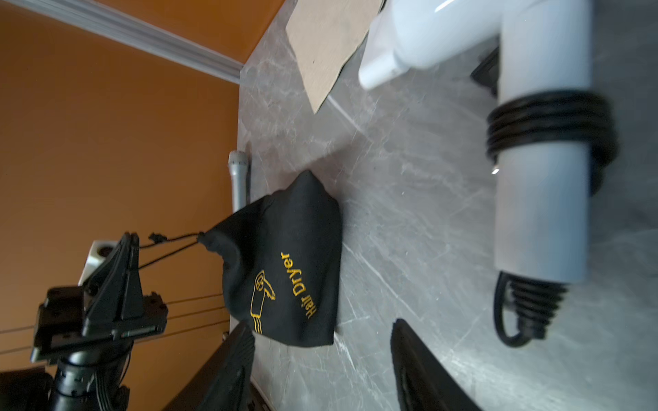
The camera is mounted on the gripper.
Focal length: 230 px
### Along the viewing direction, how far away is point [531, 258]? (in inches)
Point [531, 258] sits about 4.1 inches away.

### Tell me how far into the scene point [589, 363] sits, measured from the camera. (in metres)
That's 0.123 metres.

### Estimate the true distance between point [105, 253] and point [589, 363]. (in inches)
Around 18.1 inches, point to point.

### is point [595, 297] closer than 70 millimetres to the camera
no

